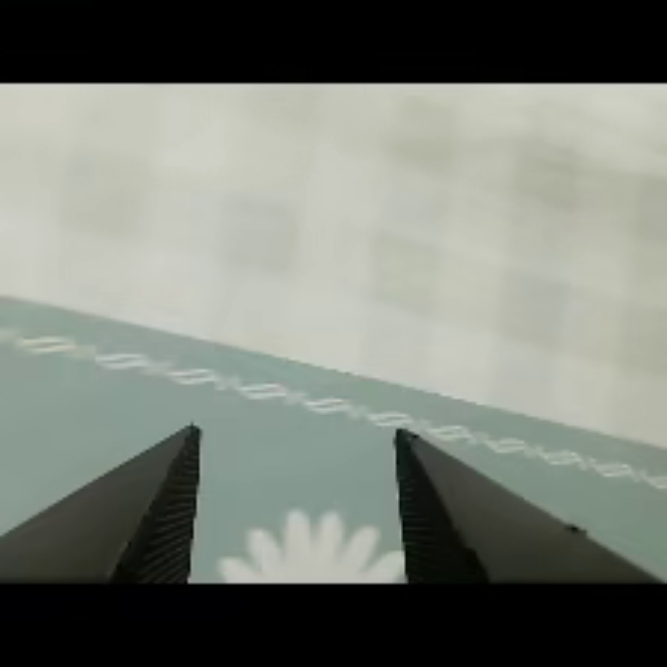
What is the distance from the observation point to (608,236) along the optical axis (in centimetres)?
41.7

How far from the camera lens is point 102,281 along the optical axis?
33.9 cm

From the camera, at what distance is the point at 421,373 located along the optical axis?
0.382m

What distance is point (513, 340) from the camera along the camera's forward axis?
0.397 meters

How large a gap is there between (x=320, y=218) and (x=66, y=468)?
0.572ft

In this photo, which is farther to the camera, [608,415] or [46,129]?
[608,415]

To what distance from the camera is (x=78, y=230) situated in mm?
338

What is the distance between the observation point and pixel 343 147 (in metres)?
0.375

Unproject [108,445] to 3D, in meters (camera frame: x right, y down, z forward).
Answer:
(-0.095, 0.047, 0.336)

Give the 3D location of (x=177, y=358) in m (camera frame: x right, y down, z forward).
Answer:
(-0.065, 0.007, 0.347)

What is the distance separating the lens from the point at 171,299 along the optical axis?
34.8 cm

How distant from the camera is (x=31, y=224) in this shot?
0.332 m

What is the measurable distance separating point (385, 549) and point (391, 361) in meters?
0.097

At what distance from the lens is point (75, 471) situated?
13.06 inches

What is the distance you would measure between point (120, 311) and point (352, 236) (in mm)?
124

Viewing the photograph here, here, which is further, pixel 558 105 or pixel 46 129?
pixel 558 105

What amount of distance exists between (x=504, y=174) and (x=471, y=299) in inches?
2.91

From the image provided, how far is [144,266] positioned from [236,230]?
49 mm

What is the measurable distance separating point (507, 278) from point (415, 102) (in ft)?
0.356

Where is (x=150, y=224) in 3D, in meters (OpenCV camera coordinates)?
(-0.078, -0.058, 0.347)
